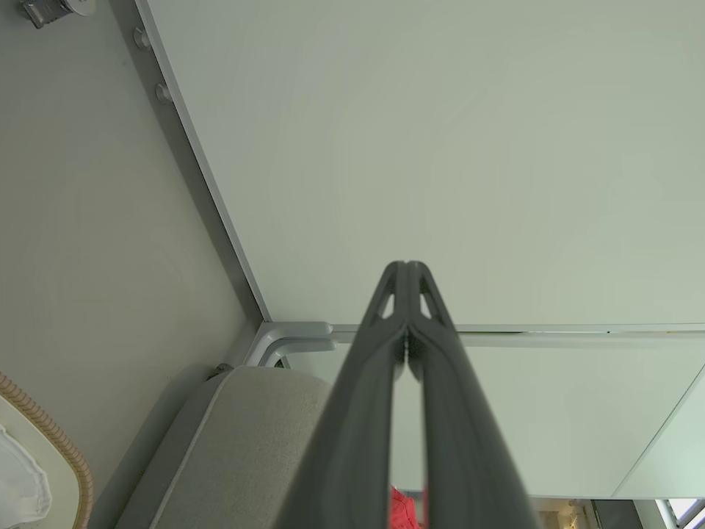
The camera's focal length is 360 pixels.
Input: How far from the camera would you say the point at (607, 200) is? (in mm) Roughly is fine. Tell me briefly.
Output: 585 millimeters from the camera.
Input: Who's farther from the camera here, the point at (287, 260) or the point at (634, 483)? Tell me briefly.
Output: I'd go with the point at (634, 483).
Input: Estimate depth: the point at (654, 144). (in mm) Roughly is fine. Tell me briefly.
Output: Its depth is about 508 millimeters.
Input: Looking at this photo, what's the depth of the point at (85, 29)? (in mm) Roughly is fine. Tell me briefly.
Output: Close to 546 millimeters.
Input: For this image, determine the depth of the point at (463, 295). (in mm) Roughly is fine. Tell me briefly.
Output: Close to 806 millimeters.
